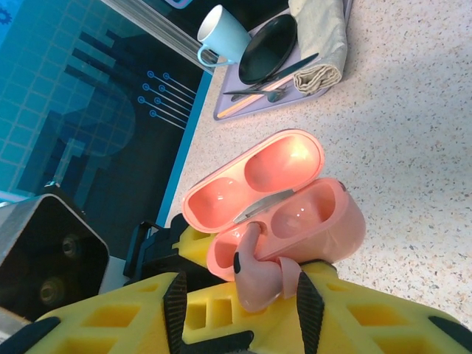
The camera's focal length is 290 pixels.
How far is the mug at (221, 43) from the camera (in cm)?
61.8
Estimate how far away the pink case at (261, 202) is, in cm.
10.3
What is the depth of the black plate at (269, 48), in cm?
53.3
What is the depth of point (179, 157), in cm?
76.0
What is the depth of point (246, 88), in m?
0.593
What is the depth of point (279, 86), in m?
0.507
